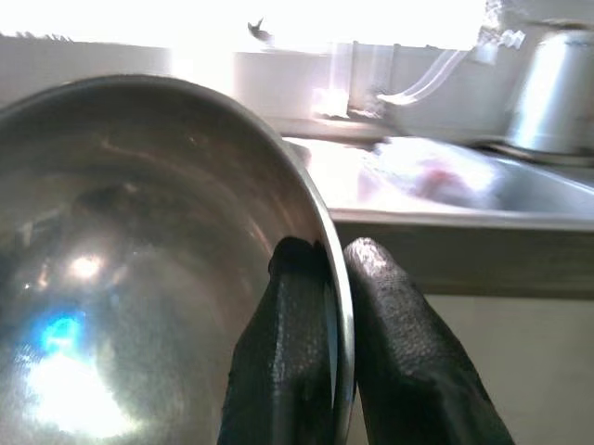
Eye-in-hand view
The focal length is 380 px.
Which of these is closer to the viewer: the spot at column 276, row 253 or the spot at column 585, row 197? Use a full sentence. Out of the spot at column 276, row 253 and the spot at column 585, row 197, closest to the camera is the spot at column 276, row 253.
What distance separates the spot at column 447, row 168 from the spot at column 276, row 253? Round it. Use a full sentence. In the real scene, the spot at column 447, row 168 and the spot at column 276, row 253 are separated by 21 in, point to point.
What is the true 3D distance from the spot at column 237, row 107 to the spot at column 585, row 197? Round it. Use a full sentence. Taking depth into account, the spot at column 237, row 107 and the spot at column 585, row 197 are 28 in apart.
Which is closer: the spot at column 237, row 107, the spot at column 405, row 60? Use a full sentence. When the spot at column 237, row 107 and the spot at column 405, row 60 are compared by distance to the camera, the closer is the spot at column 237, row 107.
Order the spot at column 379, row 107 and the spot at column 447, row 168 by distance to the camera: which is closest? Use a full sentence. Out of the spot at column 379, row 107 and the spot at column 447, row 168, closest to the camera is the spot at column 447, row 168.
